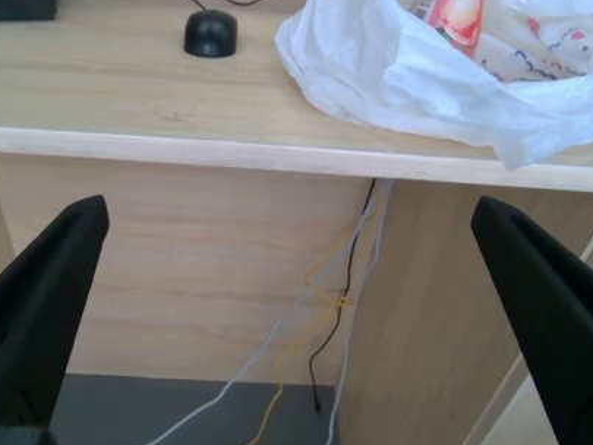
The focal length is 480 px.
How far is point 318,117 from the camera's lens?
35.4 cm

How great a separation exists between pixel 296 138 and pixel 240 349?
91.8cm

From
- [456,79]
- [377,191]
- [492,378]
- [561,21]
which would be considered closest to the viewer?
[456,79]

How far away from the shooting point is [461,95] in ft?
0.925

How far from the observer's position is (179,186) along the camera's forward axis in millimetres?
869

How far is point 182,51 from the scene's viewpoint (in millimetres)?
453

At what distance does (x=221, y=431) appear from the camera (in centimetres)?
110.4

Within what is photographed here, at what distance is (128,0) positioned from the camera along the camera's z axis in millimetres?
588

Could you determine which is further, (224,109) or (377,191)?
(377,191)

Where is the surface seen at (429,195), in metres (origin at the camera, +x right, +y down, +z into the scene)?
(0.189, -0.038, 0.705)

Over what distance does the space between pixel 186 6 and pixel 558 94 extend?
1.498ft

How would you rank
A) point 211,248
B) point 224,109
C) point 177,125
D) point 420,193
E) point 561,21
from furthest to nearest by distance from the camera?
point 211,248
point 420,193
point 561,21
point 224,109
point 177,125

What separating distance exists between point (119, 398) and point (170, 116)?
100.7 centimetres

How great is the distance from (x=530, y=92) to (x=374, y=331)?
2.244 ft

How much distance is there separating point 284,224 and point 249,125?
60.3cm

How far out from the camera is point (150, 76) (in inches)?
15.34

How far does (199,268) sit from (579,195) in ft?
2.393

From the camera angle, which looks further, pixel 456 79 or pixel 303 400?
pixel 303 400

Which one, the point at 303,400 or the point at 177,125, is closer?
the point at 177,125

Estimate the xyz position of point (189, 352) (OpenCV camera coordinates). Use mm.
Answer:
(-264, 319, 1149)

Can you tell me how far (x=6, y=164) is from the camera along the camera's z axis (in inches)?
32.59

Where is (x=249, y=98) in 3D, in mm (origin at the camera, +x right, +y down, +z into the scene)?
(-37, -95, 370)

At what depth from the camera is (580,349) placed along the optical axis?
0.092 metres
